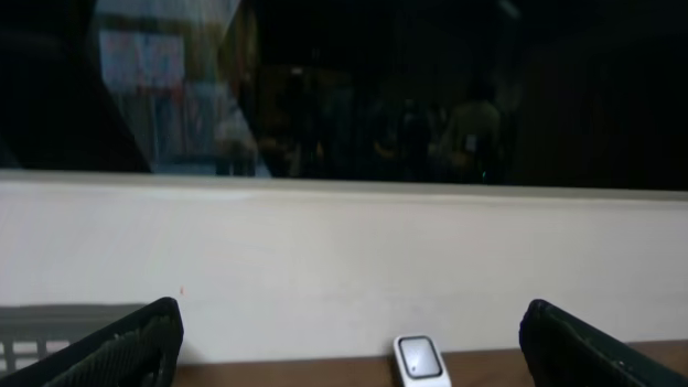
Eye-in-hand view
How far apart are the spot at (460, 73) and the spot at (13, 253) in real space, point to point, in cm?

About 83.8 cm.

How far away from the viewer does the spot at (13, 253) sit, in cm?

The spot at (13, 253) sits about 60.9 cm away.

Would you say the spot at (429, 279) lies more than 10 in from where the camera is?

yep

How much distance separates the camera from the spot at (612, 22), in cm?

Around 66.3 cm.

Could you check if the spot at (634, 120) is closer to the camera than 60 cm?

nope

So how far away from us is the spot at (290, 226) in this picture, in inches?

The camera is 26.1 in from the spot at (290, 226).

